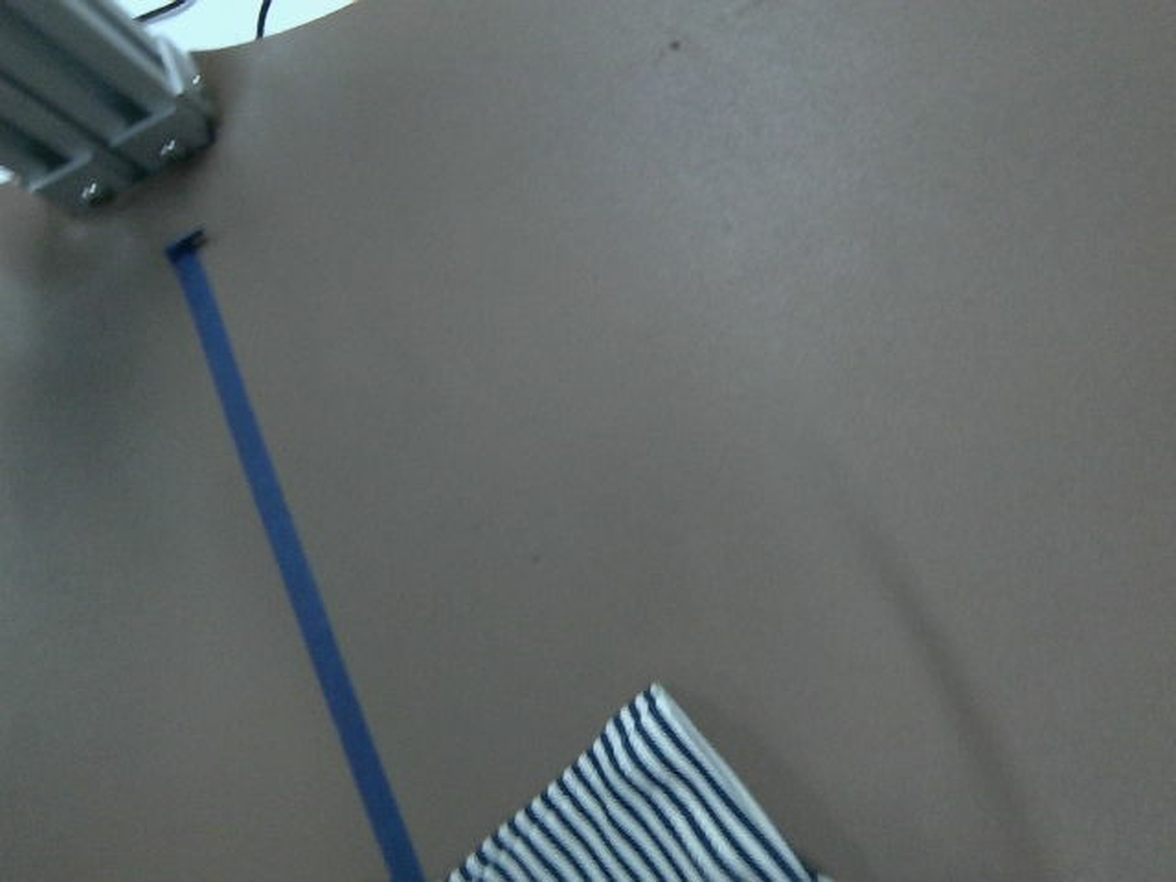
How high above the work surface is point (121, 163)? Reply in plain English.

Relative to the work surface, the height of point (121, 163) is 1.7 centimeters.

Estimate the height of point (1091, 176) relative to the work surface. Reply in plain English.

Measured up from the work surface, point (1091, 176) is at 0.0 centimeters.

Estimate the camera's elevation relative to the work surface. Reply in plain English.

The lens's height over the work surface is 25.7 centimeters.

